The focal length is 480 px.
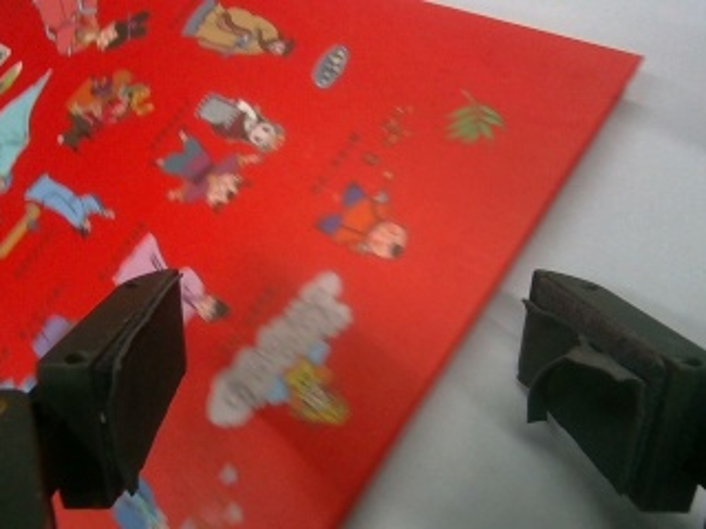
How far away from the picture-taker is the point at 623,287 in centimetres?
11.2

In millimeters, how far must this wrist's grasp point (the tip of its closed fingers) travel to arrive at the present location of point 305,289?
10

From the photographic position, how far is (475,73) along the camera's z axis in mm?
143

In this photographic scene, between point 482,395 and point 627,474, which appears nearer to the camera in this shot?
point 627,474

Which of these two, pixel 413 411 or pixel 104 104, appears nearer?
pixel 413 411

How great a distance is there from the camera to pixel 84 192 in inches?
6.31

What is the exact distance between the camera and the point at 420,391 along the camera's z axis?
4.49 inches

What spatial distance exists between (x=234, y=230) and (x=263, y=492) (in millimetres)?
69

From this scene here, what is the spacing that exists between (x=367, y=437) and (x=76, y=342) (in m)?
0.07

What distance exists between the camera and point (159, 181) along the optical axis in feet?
0.51

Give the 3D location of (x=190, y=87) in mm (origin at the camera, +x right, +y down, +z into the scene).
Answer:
(-59, -64, 168)

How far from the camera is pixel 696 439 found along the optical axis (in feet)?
0.22

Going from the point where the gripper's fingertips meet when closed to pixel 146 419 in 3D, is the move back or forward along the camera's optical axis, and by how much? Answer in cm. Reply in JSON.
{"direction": "back", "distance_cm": 3.6}

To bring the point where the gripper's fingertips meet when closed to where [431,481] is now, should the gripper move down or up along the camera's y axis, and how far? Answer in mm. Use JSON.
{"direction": "down", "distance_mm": 38}

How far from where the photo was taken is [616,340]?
0.07 m

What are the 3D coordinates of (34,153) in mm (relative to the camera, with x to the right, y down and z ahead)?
(-123, -43, 173)

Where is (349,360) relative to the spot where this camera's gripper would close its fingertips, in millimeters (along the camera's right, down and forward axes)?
(1, 15, 7)

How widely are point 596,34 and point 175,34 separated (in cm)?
14.5

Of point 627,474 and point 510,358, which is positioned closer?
point 627,474

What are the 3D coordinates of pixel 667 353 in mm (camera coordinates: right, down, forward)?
(41, 12, 67)

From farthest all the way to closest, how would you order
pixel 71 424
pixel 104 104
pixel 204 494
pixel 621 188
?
pixel 104 104
pixel 621 188
pixel 204 494
pixel 71 424

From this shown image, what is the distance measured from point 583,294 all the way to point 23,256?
0.553 feet

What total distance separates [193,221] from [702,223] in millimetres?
128

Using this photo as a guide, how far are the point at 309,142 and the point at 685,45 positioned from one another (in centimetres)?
9.9

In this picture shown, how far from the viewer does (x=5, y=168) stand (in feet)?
0.57

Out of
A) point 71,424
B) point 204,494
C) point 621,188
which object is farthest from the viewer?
point 621,188

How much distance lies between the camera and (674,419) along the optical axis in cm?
6.6
